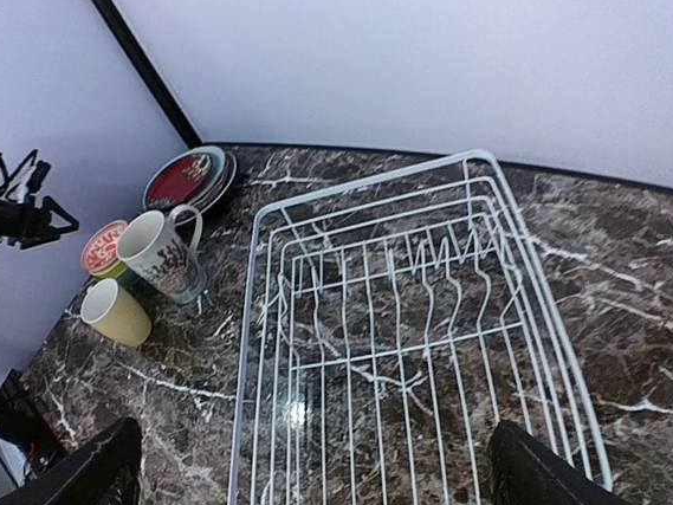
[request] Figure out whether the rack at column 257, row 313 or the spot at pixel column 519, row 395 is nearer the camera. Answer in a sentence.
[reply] Pretty sure it's the spot at pixel column 519, row 395.
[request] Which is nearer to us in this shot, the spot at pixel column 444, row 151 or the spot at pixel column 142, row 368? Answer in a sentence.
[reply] The spot at pixel column 142, row 368 is in front.
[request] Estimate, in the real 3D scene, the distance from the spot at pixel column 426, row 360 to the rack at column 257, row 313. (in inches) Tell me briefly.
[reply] Just about 10 inches.
